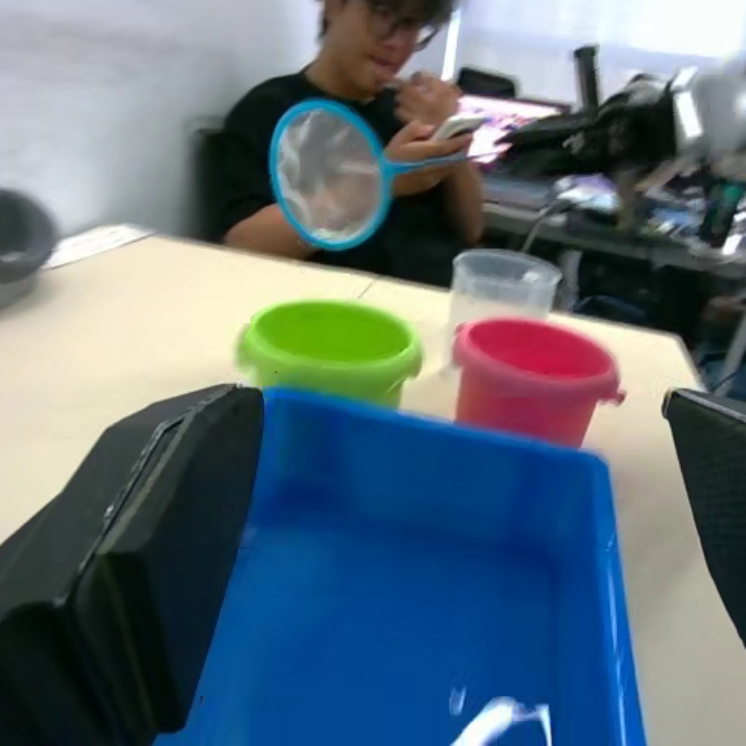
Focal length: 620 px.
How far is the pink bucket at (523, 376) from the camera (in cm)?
41.3
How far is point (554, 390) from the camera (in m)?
0.389
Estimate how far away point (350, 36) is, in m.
1.017
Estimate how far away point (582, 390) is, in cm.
38.7
